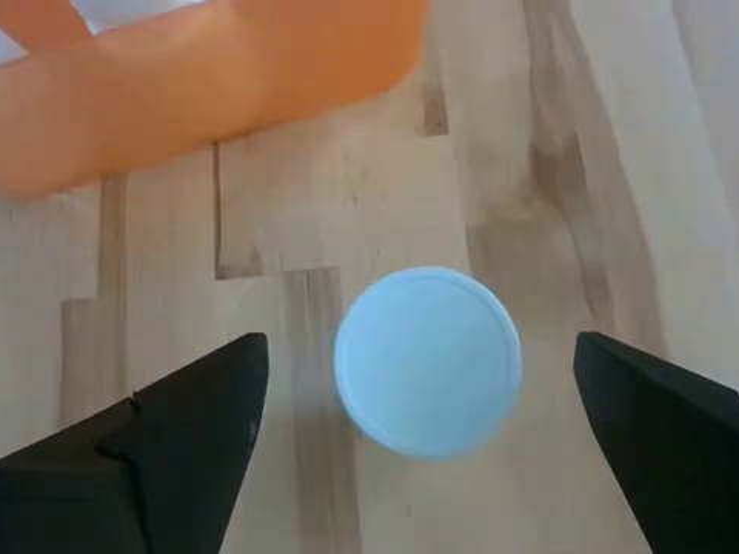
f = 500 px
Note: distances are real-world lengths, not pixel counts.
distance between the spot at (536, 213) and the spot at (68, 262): 168 mm
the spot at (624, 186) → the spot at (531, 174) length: 31 mm
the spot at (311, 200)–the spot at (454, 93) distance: 66 mm
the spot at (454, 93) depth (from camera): 183 mm
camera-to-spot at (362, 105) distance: 186 mm
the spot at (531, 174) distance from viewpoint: 172 mm
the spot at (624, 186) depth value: 167 mm
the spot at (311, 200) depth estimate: 179 mm
